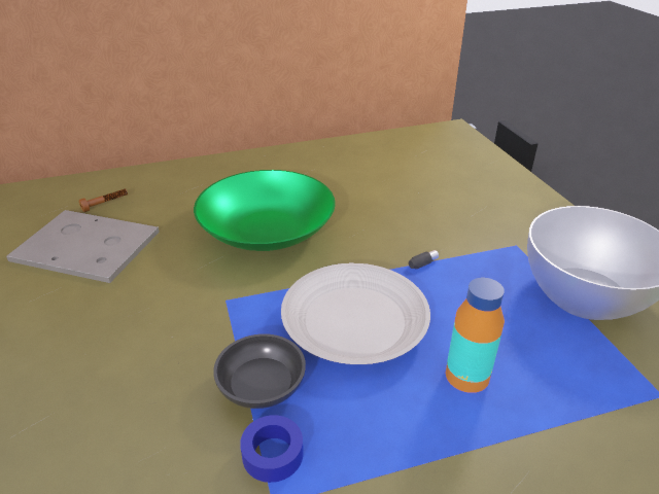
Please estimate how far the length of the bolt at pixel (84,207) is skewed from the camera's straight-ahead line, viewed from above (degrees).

about 52 deg

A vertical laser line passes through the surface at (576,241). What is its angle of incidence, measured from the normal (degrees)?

about 62 deg

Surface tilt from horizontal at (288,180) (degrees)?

about 54 deg

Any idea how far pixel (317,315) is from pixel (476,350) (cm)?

about 18 cm

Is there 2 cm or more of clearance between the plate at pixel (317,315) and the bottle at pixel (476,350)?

yep

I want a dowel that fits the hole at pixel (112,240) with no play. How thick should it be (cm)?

about 2 cm

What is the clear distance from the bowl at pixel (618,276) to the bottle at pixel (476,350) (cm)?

about 10 cm

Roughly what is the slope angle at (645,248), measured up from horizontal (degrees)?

about 74 deg

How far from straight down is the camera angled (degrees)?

about 54 deg

